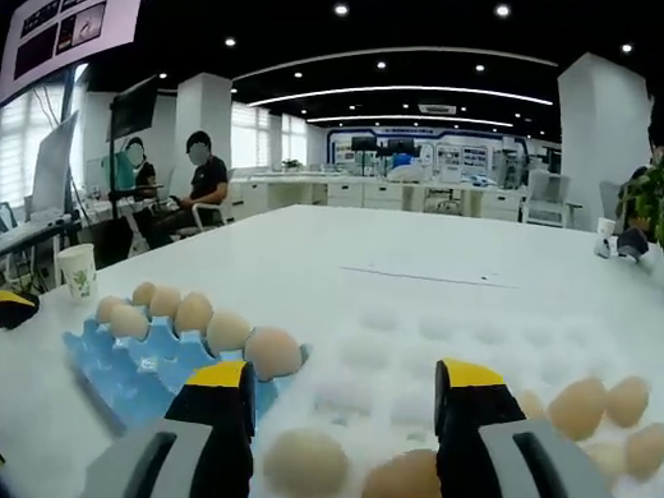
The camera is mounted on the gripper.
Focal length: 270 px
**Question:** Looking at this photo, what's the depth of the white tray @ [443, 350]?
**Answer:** 19.2 cm

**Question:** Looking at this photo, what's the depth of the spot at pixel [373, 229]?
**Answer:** 72.0 cm

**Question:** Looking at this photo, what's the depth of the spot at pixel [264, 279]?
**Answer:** 41.1 cm

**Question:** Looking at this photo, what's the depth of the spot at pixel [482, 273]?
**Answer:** 41.0 cm

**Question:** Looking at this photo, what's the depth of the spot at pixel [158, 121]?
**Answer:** 397.2 cm

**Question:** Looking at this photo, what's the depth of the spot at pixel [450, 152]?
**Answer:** 509.0 cm

